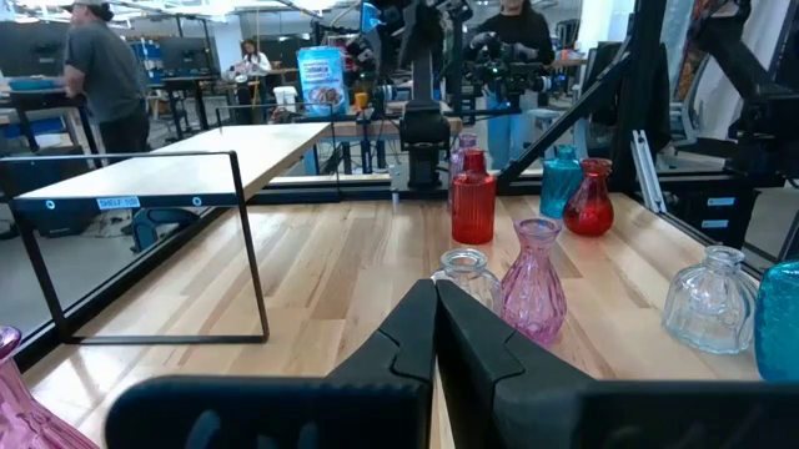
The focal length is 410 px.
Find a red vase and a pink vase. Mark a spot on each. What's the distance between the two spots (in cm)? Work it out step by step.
Red vase: at (589, 206), depth ≈ 56.3 cm
Pink vase: at (34, 429), depth ≈ 17.3 cm
Offset in the image plane ≈ 43.7 cm
Depth offset = 56.3 - 17.3 = 39.0 cm
Total distance = sqrt(offset in the image plane^2 + depth offset^2) = sqrt(43.7^2 + 39.0^2) = 58.6 cm
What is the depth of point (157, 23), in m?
3.726
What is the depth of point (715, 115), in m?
3.750
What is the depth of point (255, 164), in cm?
43.3
